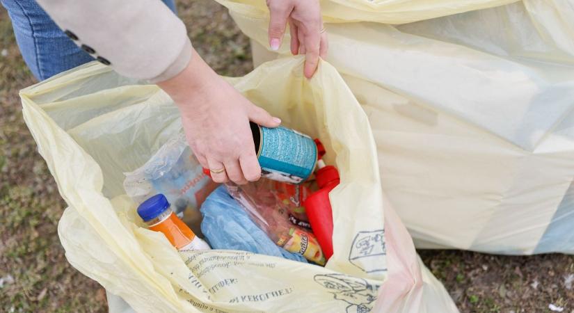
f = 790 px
How wide should I open the fingers to get around the blue and white can? Answer in a sentence.
The width across the blue and white can works out to 77 mm.
The red plastic bottle at (323, 206) is how far from the blue and white can at (284, 154)? Answer in a sentence.
The straight-line distance between the blue and white can at (284, 154) and the red plastic bottle at (323, 206) is 100 mm.
